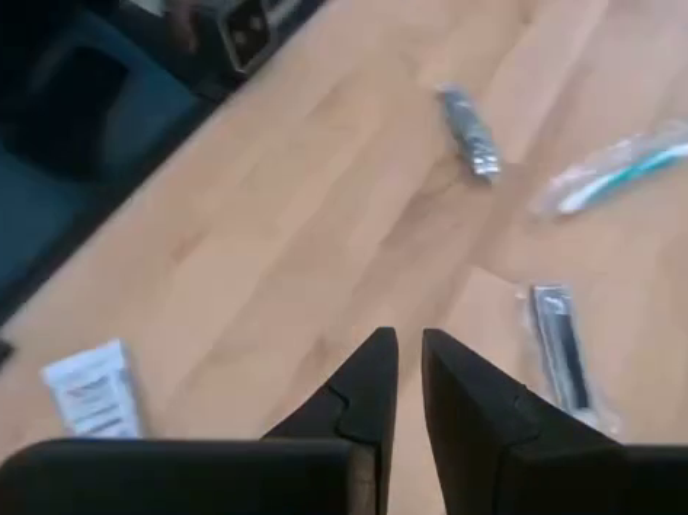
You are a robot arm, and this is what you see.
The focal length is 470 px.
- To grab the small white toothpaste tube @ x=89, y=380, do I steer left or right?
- left
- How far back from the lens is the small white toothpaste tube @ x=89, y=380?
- 22.4 centimeters
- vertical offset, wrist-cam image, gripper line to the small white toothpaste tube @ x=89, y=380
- down by 7.5 centimeters
